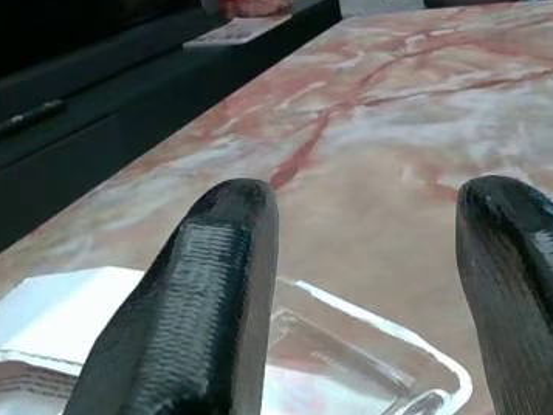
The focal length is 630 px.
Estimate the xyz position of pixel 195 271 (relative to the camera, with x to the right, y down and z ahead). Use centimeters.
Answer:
(-0.9, 0.7, 6.9)

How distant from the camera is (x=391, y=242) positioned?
1.088 ft

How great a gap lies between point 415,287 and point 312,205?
0.364 ft

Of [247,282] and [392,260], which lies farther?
[392,260]

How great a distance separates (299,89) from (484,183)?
20.87 inches

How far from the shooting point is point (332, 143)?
1.543 ft

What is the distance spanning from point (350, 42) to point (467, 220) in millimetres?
676

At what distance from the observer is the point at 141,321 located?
65 mm

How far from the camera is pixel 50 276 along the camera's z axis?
0.358 meters

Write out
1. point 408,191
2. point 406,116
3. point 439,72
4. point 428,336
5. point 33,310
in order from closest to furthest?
point 428,336 < point 33,310 < point 408,191 < point 406,116 < point 439,72

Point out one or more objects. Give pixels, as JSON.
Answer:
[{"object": "clear plastic tray", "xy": [357, 364]}]

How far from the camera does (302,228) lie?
36.5 cm

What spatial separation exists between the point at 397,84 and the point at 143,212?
0.872ft

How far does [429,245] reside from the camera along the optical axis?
0.321m

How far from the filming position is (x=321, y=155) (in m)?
0.454

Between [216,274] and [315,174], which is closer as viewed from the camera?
[216,274]

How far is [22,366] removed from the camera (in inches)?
10.63

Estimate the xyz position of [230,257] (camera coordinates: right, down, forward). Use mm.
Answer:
(-5, 5, 70)
